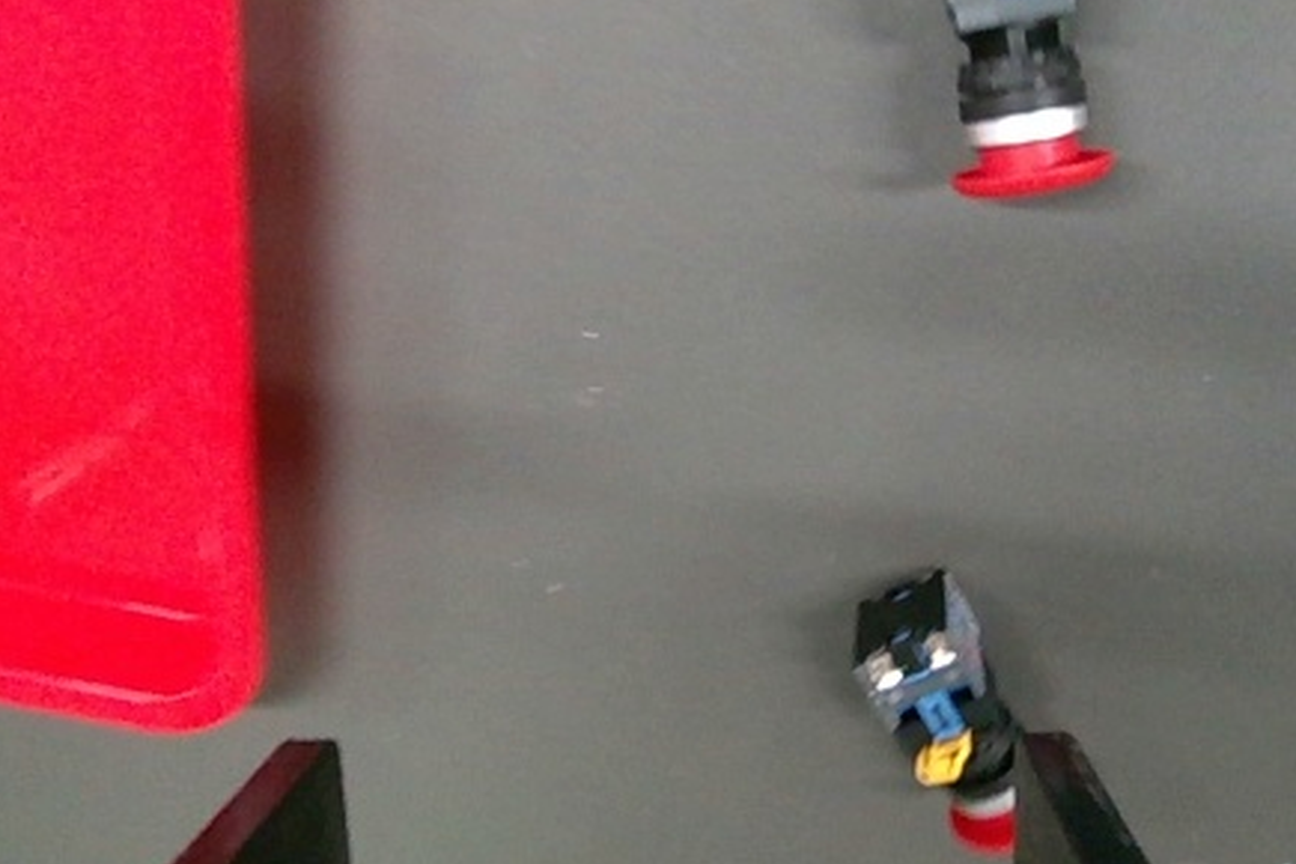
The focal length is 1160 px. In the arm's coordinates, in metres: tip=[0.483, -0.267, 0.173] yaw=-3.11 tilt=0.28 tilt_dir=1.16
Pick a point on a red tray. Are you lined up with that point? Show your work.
Red tray: pixel (28, 513)
Going straight down, the gripper lands at: (793, 388)
Offset right in the picture ≈ -0.251 m
Offset up in the picture ≈ -0.049 m
Picture right, in the arm's axes = (cos(yaw), sin(yaw)) = (cos(-3.11), sin(-3.11)) = (-1.000, -0.032)
Picture up, in the arm's axes = (-sin(yaw), cos(yaw)) = (0.032, -1.000)
Move = offset right · picture right + offset up · picture up = -0.251 · (-1.000, -0.032) + (-0.049) · (0.032, -1.000) = (0.249, 0.057) m
Target = tip + move = (0.483, -0.267) + (0.249, 0.057) = (0.732, -0.210) m
Length of the move = √(0.249² + 0.057²) = 0.255 m
Lined up (within 0.02 m)? 0.255 ≥ 0.02, so no
